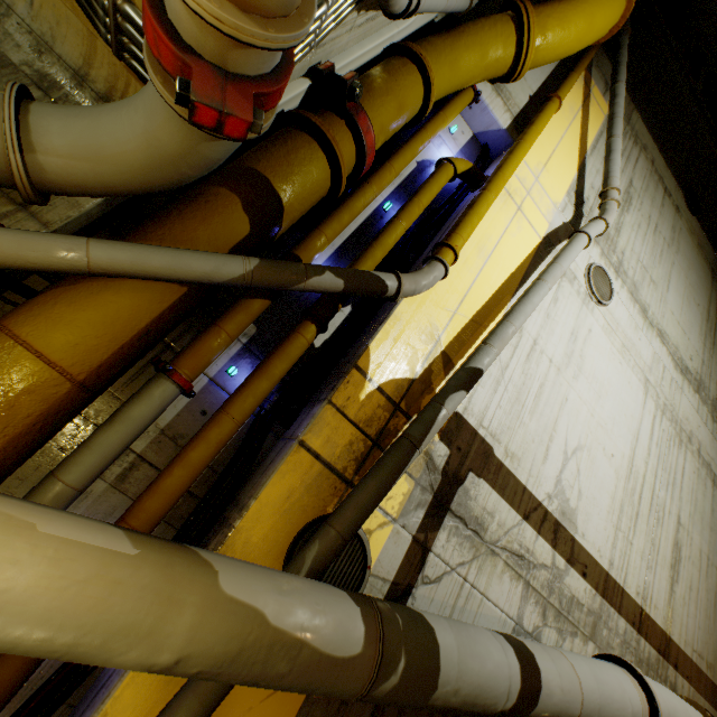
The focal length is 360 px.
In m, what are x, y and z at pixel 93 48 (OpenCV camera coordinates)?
(-1.93, -2.26, 2.61)

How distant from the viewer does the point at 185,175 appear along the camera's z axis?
2.20 m

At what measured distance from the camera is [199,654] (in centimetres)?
156

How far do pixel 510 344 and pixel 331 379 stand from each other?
2694 mm

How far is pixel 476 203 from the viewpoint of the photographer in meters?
4.51

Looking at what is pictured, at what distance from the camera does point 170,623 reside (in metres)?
1.52

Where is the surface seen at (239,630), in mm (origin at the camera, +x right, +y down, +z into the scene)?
(-546, 1243, 1641)

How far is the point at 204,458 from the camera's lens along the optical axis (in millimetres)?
2828

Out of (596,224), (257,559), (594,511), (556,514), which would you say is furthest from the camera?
(596,224)

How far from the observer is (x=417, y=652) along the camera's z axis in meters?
2.09

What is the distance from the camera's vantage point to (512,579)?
4211 millimetres

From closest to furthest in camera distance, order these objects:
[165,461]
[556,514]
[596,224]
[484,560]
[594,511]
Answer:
1. [165,461]
2. [484,560]
3. [556,514]
4. [594,511]
5. [596,224]

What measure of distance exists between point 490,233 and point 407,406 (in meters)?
2.99

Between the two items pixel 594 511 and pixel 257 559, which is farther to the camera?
pixel 594 511

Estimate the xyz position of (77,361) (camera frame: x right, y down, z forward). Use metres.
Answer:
(-1.81, 0.02, 2.32)

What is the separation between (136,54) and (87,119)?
673 mm

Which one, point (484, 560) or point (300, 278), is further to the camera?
point (484, 560)

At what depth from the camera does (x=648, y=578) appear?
569cm

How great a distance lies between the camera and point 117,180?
2.18m

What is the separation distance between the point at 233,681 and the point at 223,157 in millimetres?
2751

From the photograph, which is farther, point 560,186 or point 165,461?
point 560,186

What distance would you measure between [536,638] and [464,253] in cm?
479

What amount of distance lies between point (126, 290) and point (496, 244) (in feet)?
15.4
